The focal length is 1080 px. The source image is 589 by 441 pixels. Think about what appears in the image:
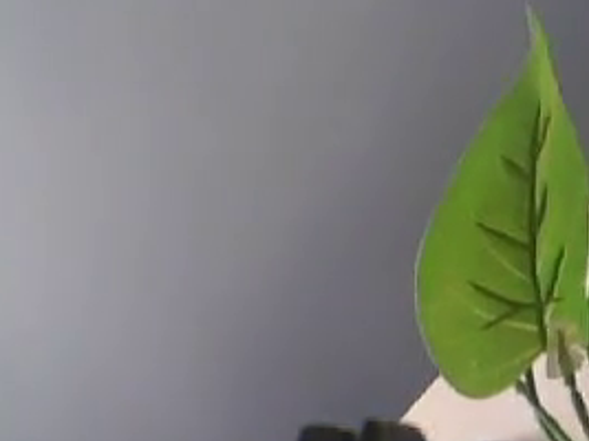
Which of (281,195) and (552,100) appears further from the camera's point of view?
(281,195)

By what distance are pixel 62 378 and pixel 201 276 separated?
0.176 meters

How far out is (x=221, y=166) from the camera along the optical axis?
0.995 metres

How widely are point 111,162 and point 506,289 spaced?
2.354 feet

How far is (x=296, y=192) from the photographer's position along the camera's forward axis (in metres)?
1.003

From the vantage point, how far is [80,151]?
0.993 meters

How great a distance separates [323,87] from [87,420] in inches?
16.33

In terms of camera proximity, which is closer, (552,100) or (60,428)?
(552,100)

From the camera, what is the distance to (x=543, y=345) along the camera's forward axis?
325 millimetres

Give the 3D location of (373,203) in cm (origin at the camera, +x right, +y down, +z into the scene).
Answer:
(7.4, -1.5, 100.5)

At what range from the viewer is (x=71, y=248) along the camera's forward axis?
1.029 meters

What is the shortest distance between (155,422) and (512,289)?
827mm

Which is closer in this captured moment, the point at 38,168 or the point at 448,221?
the point at 448,221

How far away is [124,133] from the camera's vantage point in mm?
986

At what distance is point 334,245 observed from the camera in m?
1.022

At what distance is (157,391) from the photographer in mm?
1086

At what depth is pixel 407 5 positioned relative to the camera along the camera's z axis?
0.937m

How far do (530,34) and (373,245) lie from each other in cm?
24.3

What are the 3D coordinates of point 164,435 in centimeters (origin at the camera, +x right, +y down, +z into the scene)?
(-13.0, 21.6, 110.6)

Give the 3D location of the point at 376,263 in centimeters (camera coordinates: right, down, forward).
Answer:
(7.8, 4.1, 102.8)

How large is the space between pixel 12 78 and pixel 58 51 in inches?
1.89
